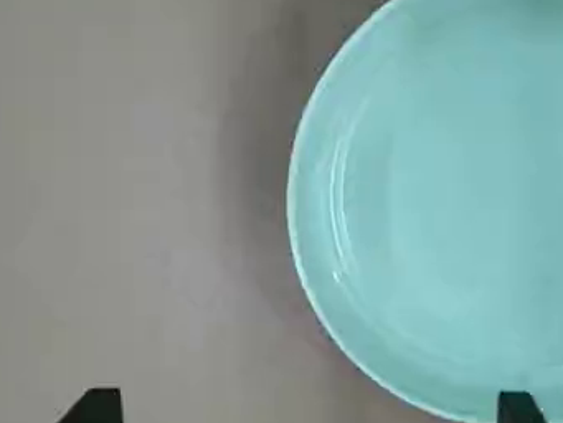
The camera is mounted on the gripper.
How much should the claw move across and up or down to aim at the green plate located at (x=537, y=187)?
right: 8.7 cm / up: 3.7 cm
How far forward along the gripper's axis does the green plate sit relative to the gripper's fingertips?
12.6 cm
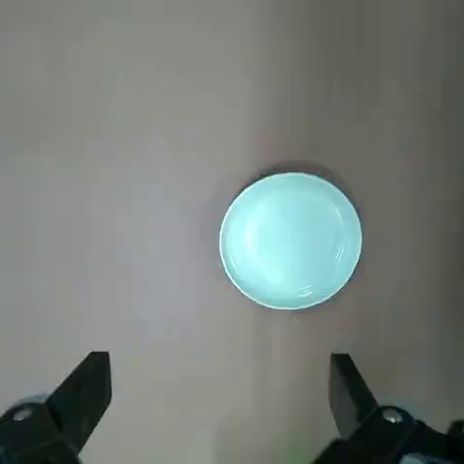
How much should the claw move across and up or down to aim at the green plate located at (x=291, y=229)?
right: 7.2 cm / up: 1.3 cm
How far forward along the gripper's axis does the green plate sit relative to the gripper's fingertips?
39.2 cm
